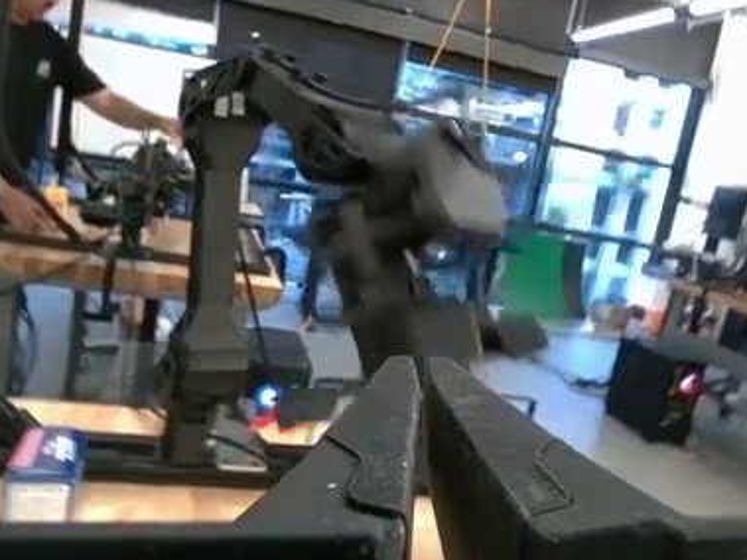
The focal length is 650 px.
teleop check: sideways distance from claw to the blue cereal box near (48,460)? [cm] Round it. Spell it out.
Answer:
Twenty-four centimetres left.
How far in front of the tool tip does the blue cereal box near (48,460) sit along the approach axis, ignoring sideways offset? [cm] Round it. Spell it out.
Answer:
Twenty-eight centimetres.
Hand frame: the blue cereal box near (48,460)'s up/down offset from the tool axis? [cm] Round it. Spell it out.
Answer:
Twenty-two centimetres down.
